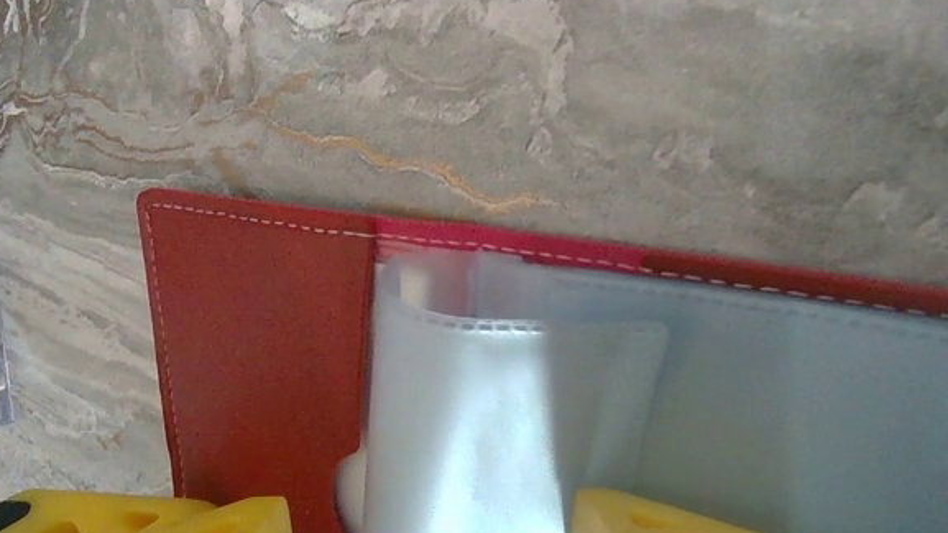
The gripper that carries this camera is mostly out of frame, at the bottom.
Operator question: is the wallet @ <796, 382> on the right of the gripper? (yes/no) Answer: yes
